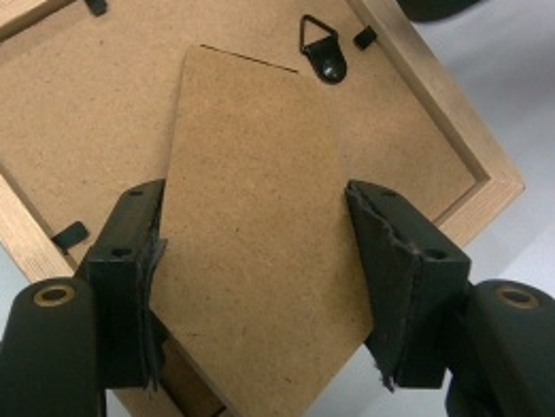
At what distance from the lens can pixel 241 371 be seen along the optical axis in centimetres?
7.1

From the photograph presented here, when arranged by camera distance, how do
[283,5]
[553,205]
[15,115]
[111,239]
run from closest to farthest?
[111,239]
[15,115]
[283,5]
[553,205]

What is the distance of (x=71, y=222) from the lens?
0.309ft

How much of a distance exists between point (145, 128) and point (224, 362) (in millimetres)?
57

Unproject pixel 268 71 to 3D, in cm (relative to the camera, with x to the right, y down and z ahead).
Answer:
(-0.2, -3.2, 10.9)

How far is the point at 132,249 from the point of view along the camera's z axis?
6.7cm

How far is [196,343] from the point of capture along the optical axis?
7.0 cm

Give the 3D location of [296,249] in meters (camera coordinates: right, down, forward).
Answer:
(0.003, 0.007, 0.085)

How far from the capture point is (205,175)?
0.09m

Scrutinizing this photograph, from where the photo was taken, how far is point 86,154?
9.7 cm

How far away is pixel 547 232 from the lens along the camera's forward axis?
0.514 feet

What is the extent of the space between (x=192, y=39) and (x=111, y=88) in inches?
0.91

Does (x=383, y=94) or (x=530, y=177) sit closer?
(x=383, y=94)

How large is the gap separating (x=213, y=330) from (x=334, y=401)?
0.07 meters

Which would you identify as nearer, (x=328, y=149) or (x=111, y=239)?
(x=111, y=239)

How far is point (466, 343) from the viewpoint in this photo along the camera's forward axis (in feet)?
0.23

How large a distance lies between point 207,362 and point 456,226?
0.08 meters
